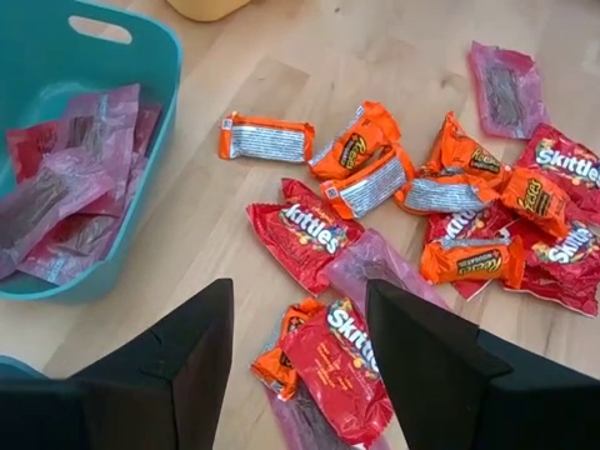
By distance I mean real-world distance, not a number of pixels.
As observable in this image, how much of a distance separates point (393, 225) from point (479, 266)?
69 mm

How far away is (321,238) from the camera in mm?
303

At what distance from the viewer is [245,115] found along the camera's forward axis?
0.351 meters

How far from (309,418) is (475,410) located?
216 mm

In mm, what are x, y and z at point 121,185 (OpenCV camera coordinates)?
(-131, -29, 288)

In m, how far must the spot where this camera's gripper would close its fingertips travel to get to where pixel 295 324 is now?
0.167

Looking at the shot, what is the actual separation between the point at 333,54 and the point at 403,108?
0.086 meters

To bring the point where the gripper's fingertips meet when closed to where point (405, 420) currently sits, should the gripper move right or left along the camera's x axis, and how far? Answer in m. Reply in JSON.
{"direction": "right", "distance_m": 0.021}

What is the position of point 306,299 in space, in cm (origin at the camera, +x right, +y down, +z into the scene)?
(0.4, 5.2, 28.2)

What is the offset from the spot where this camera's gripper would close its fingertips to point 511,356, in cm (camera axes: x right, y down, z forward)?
(3.2, 0.1, -4.3)

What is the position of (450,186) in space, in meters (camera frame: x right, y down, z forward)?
(0.115, -0.029, 0.322)

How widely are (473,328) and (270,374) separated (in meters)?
0.200

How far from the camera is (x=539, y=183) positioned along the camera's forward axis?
0.348 m

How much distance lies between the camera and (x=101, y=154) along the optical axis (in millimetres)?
294

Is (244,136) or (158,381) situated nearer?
(158,381)

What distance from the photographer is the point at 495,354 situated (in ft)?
0.222

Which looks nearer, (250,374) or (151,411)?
(151,411)

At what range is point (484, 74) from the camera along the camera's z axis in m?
0.407

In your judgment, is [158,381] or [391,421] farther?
[391,421]

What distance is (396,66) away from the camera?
39.9cm

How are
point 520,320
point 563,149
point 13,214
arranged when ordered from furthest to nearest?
point 563,149 → point 520,320 → point 13,214

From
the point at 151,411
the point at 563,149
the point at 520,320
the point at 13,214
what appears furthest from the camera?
the point at 563,149

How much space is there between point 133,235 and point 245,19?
0.809 ft

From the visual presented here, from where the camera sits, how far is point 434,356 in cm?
7.5

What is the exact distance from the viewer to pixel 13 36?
0.278m

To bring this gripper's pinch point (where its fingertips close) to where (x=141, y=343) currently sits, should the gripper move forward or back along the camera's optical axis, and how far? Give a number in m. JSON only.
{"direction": "back", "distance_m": 0.044}

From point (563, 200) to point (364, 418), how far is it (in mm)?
236
